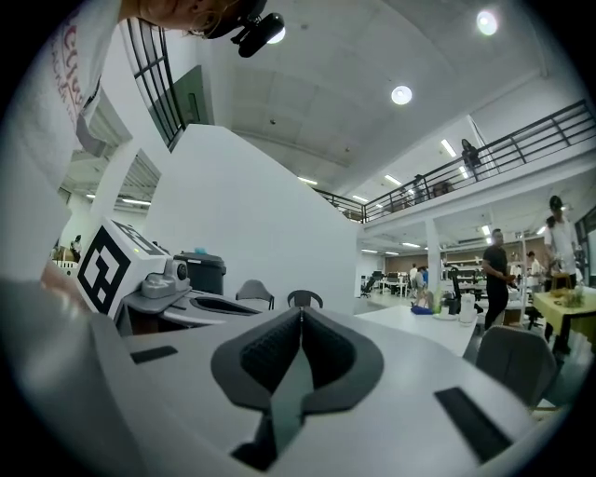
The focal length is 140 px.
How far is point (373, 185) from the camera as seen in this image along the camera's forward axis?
648.5 cm

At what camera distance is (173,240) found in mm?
1822

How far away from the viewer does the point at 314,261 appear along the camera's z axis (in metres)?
2.593

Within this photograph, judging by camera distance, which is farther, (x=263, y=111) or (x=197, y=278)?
(x=263, y=111)

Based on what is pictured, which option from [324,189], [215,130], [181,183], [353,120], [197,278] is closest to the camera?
[197,278]

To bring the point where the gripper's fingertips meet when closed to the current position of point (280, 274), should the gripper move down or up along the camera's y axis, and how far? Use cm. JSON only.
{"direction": "down", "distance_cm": 53.0}

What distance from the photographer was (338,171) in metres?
6.876

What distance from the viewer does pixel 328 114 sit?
405.2cm

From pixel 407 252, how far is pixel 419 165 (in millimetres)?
4668

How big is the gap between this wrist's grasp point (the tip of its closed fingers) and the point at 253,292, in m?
2.083

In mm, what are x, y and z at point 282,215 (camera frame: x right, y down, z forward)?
(-327, -441, 2498)

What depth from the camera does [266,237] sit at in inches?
92.47

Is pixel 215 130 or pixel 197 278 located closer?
pixel 197 278

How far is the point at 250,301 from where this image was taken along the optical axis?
207.2cm

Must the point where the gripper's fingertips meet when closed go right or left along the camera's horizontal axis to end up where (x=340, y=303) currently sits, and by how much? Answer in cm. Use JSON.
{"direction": "right", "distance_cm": 81.0}

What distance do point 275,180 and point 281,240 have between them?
3.850 feet

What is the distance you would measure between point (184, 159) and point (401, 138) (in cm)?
612.6

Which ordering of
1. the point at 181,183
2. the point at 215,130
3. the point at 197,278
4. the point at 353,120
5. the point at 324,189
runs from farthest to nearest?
the point at 324,189
the point at 353,120
the point at 215,130
the point at 181,183
the point at 197,278

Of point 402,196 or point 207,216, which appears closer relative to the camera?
point 207,216

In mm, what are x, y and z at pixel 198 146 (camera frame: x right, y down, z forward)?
(-2034, -1866, 2136)

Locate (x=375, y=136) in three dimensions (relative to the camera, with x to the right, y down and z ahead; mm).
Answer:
(2910, -4030, 4354)

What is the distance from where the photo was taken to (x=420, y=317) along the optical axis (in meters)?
0.761

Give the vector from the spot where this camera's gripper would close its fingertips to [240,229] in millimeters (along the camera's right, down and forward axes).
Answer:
(-986, -226, 2111)

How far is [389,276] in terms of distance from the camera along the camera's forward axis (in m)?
6.717

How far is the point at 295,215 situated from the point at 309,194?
0.572m

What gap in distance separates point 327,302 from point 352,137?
6.082 metres

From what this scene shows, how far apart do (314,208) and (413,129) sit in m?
4.383
